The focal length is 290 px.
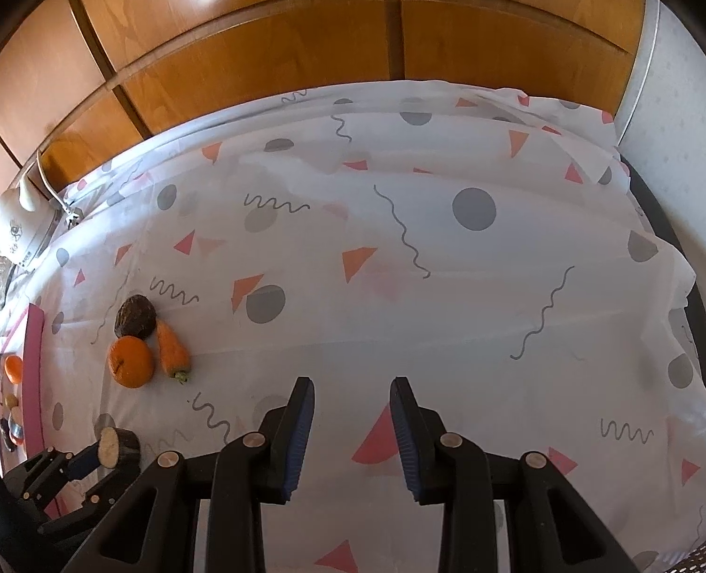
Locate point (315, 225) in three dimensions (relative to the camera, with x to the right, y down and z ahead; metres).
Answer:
(-0.029, -0.048, 0.222)

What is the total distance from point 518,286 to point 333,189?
15.7 centimetres

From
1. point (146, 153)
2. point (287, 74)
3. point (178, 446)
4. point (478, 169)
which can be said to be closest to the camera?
point (178, 446)

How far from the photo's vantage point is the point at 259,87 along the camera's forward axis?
300 millimetres

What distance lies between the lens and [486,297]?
0.571ft

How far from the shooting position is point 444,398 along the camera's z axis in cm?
15.0

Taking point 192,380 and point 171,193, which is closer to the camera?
point 192,380

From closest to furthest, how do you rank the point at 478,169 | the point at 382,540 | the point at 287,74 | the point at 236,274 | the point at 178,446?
1. the point at 382,540
2. the point at 178,446
3. the point at 236,274
4. the point at 478,169
5. the point at 287,74

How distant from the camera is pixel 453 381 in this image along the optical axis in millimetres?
154

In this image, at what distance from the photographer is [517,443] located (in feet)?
0.429

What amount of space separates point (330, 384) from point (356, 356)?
23mm

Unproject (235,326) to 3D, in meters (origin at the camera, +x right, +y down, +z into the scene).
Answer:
(-0.081, 0.027, 0.188)

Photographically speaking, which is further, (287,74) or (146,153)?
(146,153)

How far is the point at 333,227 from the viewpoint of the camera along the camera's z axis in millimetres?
218

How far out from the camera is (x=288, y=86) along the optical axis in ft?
1.000

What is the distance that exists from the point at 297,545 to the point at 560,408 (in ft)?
0.588

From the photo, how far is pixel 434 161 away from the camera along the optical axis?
0.775 feet

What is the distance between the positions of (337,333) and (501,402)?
109 millimetres

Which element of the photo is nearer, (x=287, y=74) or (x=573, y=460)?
(x=573, y=460)

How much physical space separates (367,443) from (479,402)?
6.9 centimetres

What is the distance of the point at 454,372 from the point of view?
0.156 m

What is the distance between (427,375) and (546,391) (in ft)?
0.262

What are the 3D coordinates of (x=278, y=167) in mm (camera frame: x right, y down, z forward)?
(-68, -111, 246)
